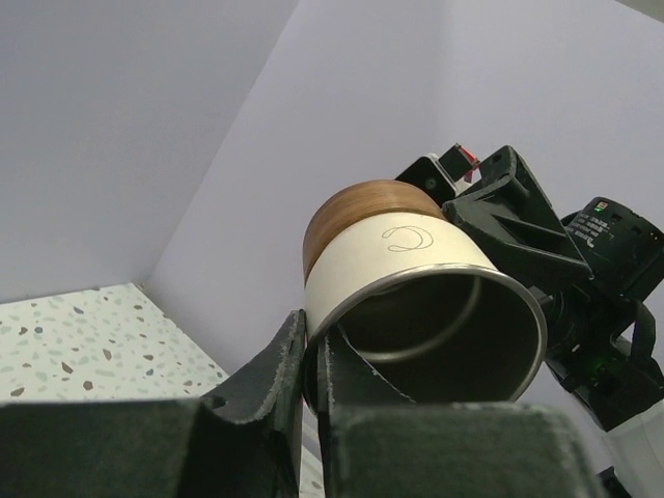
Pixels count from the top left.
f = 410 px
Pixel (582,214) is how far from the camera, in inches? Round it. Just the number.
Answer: 11
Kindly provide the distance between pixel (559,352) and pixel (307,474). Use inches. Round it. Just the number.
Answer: 11
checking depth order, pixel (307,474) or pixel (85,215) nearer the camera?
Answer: pixel (307,474)
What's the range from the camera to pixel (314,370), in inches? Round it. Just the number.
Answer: 4
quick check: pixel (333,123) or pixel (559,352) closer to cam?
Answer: pixel (559,352)
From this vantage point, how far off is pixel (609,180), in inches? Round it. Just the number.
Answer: 24
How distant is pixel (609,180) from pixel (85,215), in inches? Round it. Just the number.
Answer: 34
